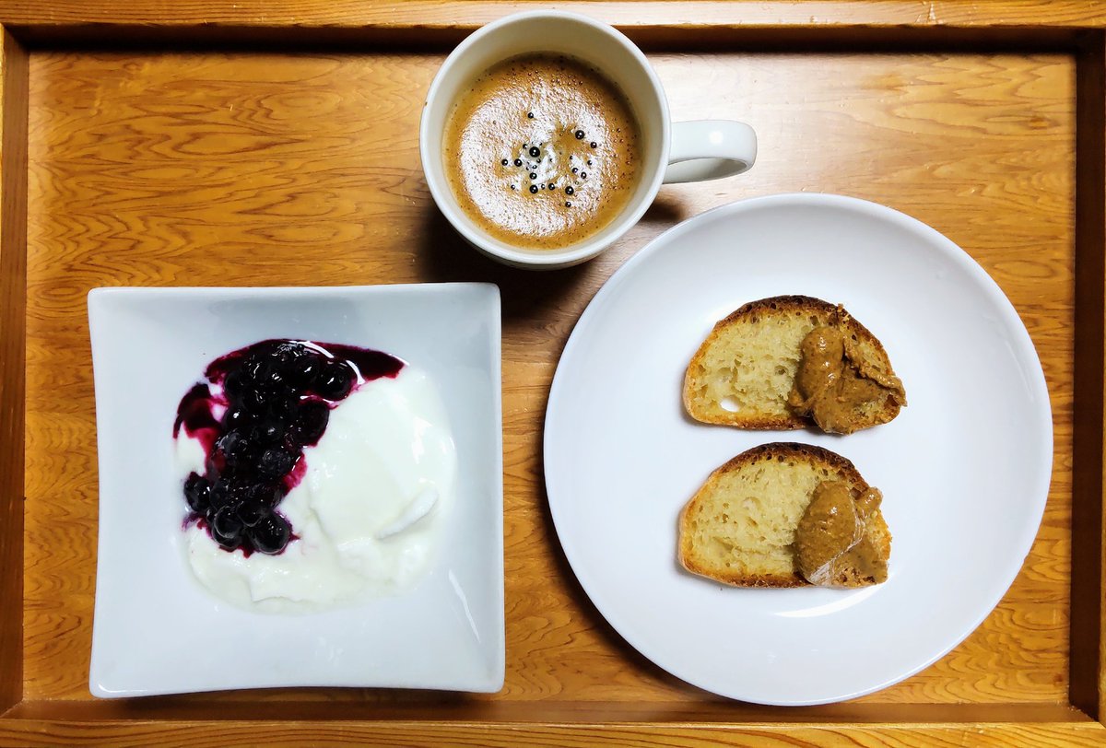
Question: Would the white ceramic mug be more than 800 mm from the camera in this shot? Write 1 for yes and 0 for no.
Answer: 0

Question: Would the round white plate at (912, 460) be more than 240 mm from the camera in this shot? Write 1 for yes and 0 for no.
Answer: 1

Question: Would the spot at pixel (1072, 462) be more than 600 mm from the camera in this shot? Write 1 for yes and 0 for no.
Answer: 0

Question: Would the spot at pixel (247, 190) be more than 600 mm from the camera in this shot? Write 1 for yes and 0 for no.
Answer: 0

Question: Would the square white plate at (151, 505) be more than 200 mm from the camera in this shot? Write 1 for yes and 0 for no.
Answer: 1

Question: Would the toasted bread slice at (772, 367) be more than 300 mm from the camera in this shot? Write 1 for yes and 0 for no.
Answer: 1

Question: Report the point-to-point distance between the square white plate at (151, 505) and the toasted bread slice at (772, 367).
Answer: ~262 mm

